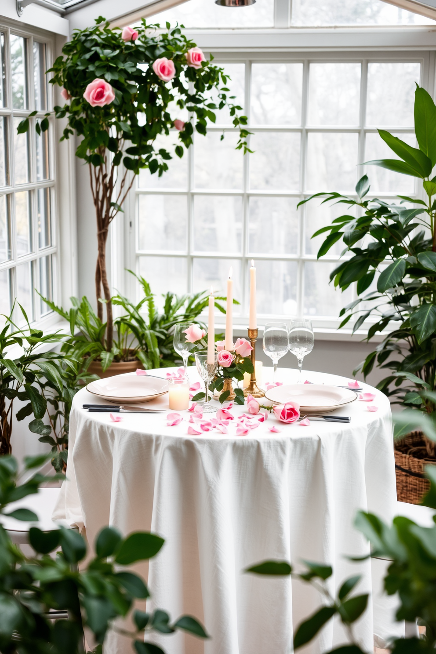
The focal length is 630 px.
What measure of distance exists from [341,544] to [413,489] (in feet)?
3.35

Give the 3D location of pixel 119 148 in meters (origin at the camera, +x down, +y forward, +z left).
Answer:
(-1.00, 3.51, 0.55)

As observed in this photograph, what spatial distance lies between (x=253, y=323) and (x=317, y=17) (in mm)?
2193

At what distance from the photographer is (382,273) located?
2.46 metres

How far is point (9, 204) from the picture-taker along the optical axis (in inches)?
115

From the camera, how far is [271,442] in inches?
62.9

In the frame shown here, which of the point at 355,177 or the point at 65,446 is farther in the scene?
the point at 355,177

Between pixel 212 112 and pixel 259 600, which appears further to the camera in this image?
pixel 212 112

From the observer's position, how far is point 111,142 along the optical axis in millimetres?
2840

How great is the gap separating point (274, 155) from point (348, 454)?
2276mm

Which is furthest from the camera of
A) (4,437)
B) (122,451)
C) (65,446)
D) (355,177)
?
(355,177)

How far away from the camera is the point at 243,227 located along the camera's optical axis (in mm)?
3627

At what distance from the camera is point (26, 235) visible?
314 cm

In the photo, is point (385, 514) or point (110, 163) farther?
point (110, 163)

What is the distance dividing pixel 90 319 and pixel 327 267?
1377 mm

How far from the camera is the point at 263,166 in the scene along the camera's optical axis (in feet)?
11.7

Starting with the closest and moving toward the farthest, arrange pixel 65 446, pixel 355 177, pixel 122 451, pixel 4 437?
pixel 122 451, pixel 4 437, pixel 65 446, pixel 355 177

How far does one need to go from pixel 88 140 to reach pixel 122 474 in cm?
168

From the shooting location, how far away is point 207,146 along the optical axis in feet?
11.8

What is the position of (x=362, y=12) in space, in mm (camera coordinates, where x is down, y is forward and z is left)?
(-1659, 3299, -760)

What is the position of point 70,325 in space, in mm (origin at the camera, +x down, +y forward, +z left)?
(-6, 3281, 775)

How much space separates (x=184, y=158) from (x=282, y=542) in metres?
2.54

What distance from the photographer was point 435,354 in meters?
2.51
